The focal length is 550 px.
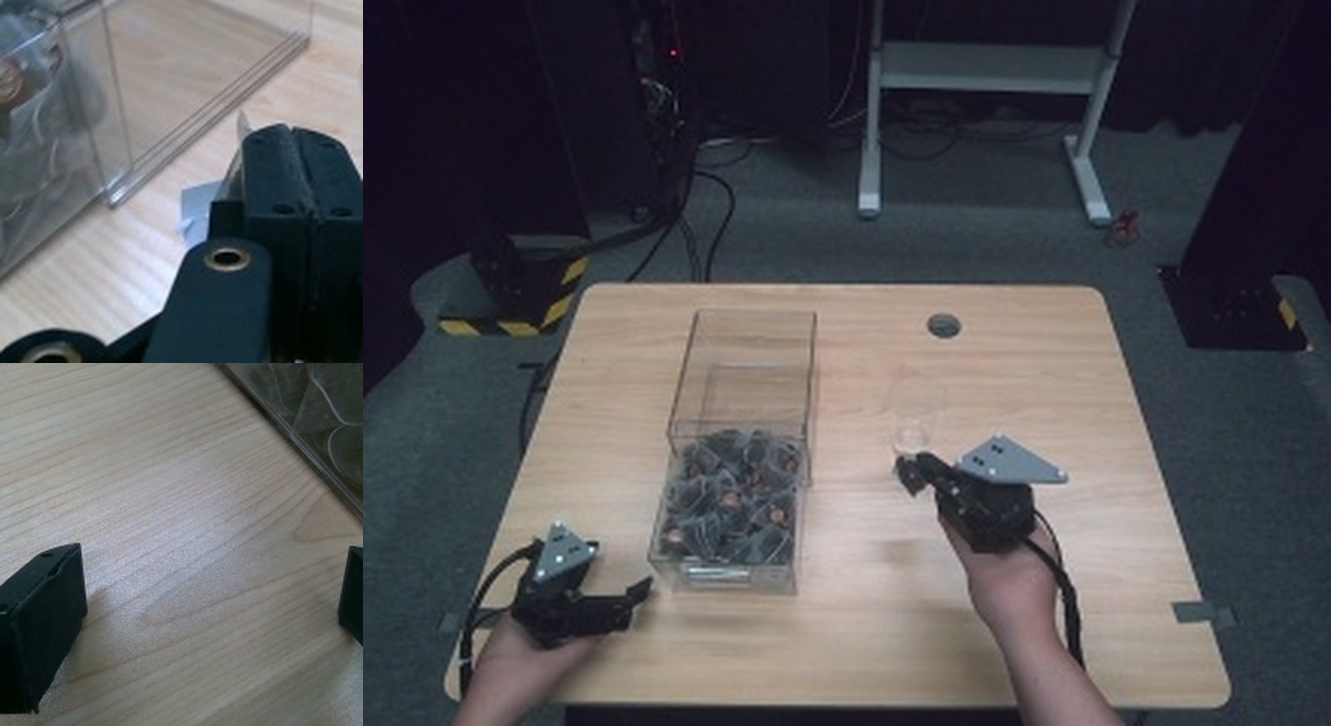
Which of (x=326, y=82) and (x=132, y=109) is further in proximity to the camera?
(x=326, y=82)

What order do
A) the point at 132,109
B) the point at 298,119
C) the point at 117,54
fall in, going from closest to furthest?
the point at 117,54, the point at 132,109, the point at 298,119

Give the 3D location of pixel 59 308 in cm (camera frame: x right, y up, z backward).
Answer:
(-5.1, -5.4, -24.3)

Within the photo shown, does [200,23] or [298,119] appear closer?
[200,23]

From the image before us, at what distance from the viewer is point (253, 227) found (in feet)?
0.271

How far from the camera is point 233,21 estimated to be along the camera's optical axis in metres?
0.285

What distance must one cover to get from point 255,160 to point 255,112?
22.2 cm

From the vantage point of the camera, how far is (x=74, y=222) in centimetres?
27.5

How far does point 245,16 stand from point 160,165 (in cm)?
9.3

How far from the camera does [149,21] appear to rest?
9.34 inches

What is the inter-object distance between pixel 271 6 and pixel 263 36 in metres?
0.018

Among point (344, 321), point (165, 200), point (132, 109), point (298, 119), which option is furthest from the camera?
point (298, 119)

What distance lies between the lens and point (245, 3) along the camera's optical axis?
286mm

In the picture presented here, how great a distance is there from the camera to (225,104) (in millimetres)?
316

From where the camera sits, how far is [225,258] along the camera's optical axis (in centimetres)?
7.8

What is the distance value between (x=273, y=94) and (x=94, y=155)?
13.0 centimetres

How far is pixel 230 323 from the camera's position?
0.205 ft

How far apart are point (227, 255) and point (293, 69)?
290 mm

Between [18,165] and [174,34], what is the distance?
0.091 m

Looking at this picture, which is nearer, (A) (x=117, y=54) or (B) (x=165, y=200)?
(A) (x=117, y=54)

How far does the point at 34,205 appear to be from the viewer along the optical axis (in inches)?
9.75

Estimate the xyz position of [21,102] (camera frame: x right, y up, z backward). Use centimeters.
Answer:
(-6.1, 3.1, -21.9)

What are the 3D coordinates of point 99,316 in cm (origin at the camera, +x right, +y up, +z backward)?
(-3.4, -5.7, -23.9)
